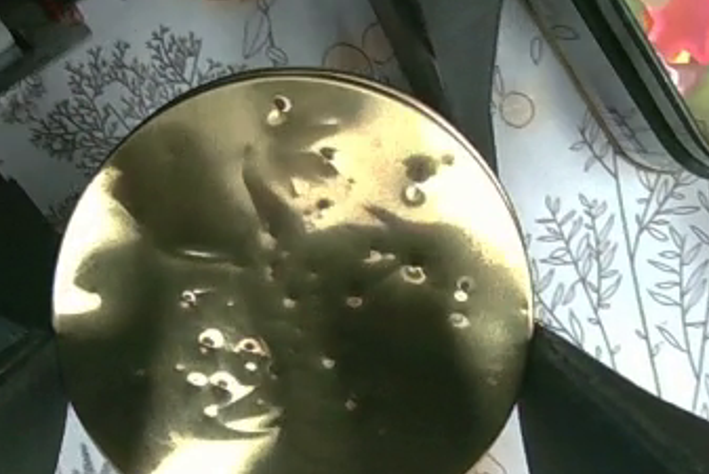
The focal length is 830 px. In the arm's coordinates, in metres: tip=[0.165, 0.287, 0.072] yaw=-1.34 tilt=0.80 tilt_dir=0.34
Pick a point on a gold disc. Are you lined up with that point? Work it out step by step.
Gold disc: at (295, 295)
Going straight down, the gripper lands at: (296, 349)
Offset right in the image ≈ 0.002 m
Offset up in the image ≈ 0.011 m
Image right, in the arm's axes = (cos(yaw), sin(yaw)) = (cos(-1.34), sin(-1.34)) = (0.229, -0.973)
Image up, in the arm's axes = (-sin(yaw), cos(yaw)) = (0.973, 0.229)
Move = offset right · image right + offset up · image up = 0.002 · (0.229, -0.973) + 0.011 · (0.973, 0.229) = (0.011, 0.001) m
Target = tip + move = (0.165, 0.287) + (0.011, 0.001) = (0.176, 0.288) m
Distance to move = √(0.011² + 0.001²) = 0.011 m
Lined up (within 0.02 m)? 0.011 < 0.02, so yes
